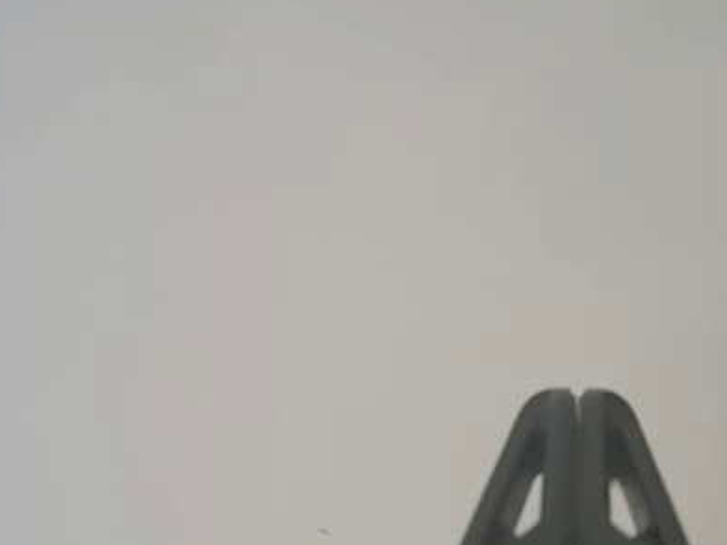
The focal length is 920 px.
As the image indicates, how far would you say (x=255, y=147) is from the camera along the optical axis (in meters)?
0.570

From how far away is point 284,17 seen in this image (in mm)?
536

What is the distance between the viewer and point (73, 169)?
0.582 metres

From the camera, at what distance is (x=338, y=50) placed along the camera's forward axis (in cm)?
53.8

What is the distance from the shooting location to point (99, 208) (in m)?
0.592

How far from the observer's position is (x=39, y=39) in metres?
0.548

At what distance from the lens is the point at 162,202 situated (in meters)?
0.588

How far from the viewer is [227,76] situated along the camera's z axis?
55.4 cm
